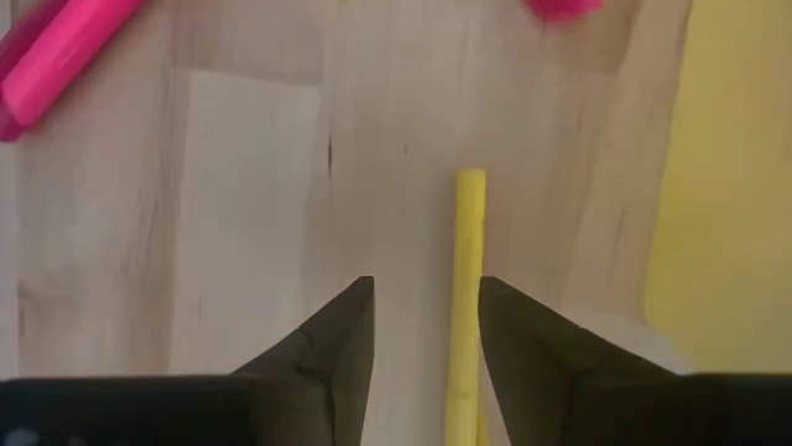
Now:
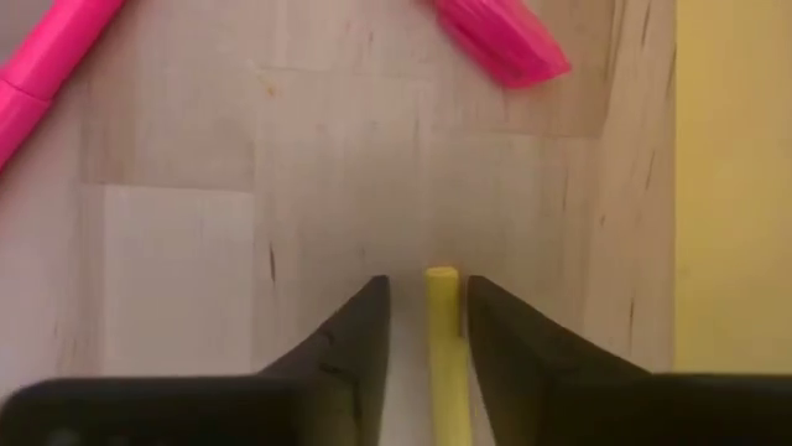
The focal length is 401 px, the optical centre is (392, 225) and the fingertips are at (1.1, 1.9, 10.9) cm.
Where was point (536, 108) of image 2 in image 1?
[568, 41]
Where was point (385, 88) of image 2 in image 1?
[443, 9]
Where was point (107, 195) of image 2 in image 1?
[192, 78]
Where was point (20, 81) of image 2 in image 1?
out of view
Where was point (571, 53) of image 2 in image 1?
out of view
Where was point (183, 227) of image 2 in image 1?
[256, 113]
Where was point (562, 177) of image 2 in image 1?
[580, 104]
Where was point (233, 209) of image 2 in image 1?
[299, 103]
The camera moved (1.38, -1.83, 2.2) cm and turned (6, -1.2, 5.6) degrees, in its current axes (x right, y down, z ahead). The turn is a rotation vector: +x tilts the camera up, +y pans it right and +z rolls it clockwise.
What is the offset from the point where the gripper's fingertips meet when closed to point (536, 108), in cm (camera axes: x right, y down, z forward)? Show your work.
Match in image 1: (568, 41)
Lens distortion: small
Corrected for the turn = (568, 41) rotated by (-6, 1.2, -5.6) degrees = (554, 72)
Disparity in y = 72 - 108 = -36 px
Pixels from centre = 72 - 225 = -153 px
Depth = (focal length · move down - pixels from centre · move ahead) / disparity = (401 · (-1.83) - (-153) · 2.2) / (-36) = (-733.83 - (-336.6)) / (-36) = -397.23 / (-36) = 11.0 cm
Right of the camera = (x - centre x) · depth / focal length = (536 - 392) · 11.0 / 401 = 4.0 cm
Down from the camera = (y - centre y) · depth / focal length = (108 - 225) · 11.0 / 401 = -3.2 cm
From the fingertips = (right, down, depth) - fingertips = (4.0, -3.2, 11.0) - (1.1, 1.9, 10.9) = (2.9, -5.1, 0.1) cm
If I closed now, would that point be between the fingertips? no
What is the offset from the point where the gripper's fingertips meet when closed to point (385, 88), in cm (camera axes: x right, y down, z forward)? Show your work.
Match in image 1: (443, 9)
Lens distortion: small
Corrected for the turn = (443, 9) rotated by (-6, 1.2, -5.6) degrees = (430, 56)
Disparity in x = 430 - 385 = 45 px
Pixels from centre = 430 - 392 = 38 px
Depth = (focal length · move right - pixels from centre · move ahead) / disparity = (401 · 1.38 - 38 · 2.2) / 45 = (553.38 - 83.6) / 45 = 469.78 / 45 = 10.4 cm
Right of the camera = (x - centre x) · depth / focal length = (385 - 392) · 10.4 / 401 = -0.2 cm
Down from the camera = (y - centre y) · depth / focal length = (88 - 225) · 10.4 / 401 = -3.6 cm
From the fingertips = (right, down, depth) - fingertips = (-0.2, -3.6, 10.4) - (1.1, 1.9, 10.9) = (-1.3, -5.5, -0.5) cm
If I closed now, would that point be between the fingertips? no
